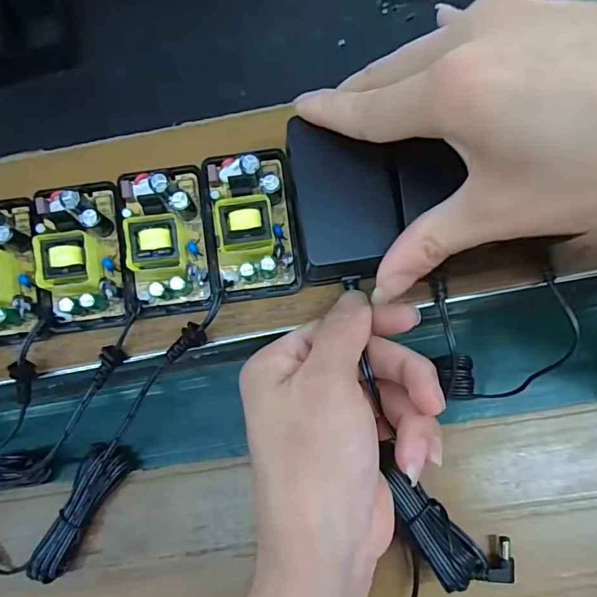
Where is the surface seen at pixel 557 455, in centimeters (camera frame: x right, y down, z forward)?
(14.2, 8.8, 25.9)

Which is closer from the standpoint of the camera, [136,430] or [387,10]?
[136,430]

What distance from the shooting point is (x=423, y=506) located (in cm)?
22.3

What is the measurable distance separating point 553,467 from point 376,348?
0.14 meters

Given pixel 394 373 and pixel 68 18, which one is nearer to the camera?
pixel 394 373

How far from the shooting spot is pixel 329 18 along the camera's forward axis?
0.35 meters

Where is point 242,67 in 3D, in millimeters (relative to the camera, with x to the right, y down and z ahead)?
(-39, -154, 334)

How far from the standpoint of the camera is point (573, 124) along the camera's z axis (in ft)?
0.45

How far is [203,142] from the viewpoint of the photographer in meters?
0.26

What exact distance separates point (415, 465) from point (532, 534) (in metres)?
0.12

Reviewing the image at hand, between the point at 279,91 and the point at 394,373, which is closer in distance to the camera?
the point at 394,373

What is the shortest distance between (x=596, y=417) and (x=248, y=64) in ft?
1.01

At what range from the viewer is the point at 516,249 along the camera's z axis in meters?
0.26

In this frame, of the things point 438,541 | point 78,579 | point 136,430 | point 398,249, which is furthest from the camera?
point 136,430

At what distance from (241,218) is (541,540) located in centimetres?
22.8

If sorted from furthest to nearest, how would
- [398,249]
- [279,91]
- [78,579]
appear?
[279,91] > [78,579] > [398,249]

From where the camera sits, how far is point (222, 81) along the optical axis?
331 mm

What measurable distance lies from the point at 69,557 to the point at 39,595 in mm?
31

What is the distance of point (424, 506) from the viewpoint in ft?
0.73

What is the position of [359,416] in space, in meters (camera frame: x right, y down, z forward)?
(0.022, 0.044, 0.170)

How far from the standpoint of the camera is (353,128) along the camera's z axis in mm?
192

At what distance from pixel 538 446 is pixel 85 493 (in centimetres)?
24.9

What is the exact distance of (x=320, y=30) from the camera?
0.34 metres
